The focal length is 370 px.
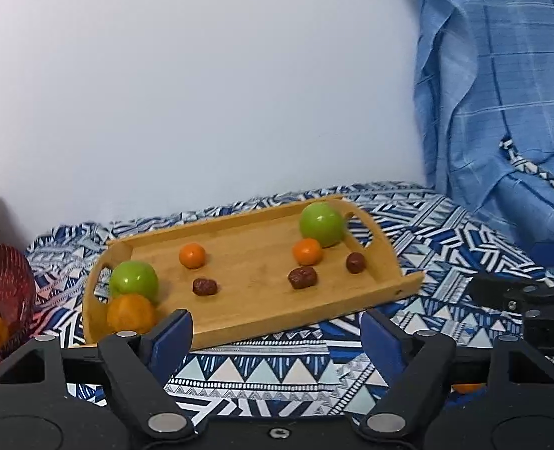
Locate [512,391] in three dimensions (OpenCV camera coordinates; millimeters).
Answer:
(50, 35, 62)

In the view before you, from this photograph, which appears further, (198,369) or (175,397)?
(198,369)

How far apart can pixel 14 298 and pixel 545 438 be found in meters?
0.55

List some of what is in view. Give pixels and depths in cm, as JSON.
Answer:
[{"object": "red bowl", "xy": [16, 270], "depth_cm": 42.5}, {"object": "blue-and-white patterned cloth", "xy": [281, 375], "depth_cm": 31.2}, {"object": "wooden tray", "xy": [401, 282], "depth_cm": 36.4}, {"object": "larger orange", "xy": [130, 313], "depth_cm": 32.6}]

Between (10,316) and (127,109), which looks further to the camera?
(127,109)

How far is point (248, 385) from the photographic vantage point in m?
0.30

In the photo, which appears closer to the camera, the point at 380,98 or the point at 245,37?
the point at 245,37

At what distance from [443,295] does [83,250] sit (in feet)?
1.81

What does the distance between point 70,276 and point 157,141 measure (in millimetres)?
302

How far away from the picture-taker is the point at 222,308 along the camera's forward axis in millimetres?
391

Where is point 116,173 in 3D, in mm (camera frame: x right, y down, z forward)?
(-314, -101, 680)

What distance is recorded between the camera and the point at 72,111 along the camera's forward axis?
0.61 metres

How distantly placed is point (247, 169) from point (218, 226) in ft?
0.68

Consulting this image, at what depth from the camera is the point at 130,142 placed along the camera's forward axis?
0.66 metres

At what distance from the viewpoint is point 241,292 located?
0.41 metres

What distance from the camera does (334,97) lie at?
2.287 feet

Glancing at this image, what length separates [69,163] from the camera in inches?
25.61

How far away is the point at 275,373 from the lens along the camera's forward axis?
31.4 centimetres
